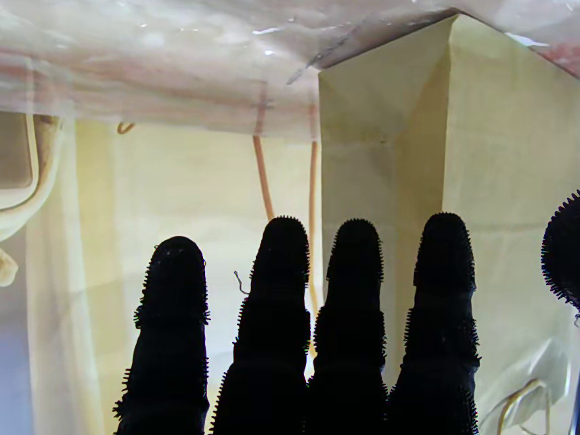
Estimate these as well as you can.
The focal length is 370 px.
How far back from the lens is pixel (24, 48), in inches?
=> It's about 9.4 inches away.
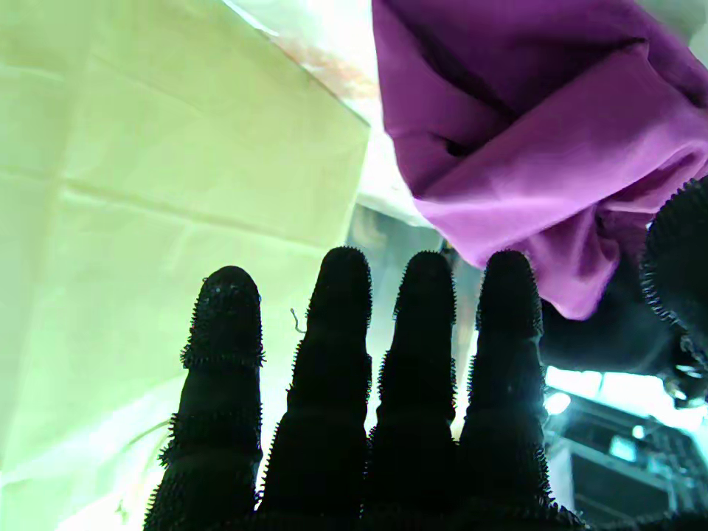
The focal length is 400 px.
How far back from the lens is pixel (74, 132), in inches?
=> It's about 6.8 inches away.
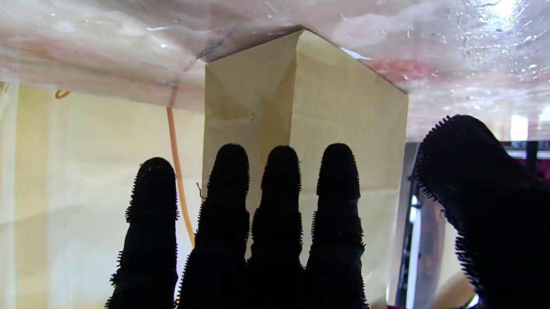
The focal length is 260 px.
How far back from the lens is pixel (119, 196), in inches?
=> It's about 17.8 inches away.
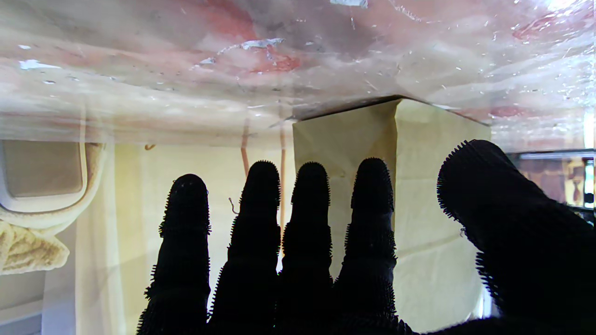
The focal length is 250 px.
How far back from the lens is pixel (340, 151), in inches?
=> It's about 8.1 inches away.
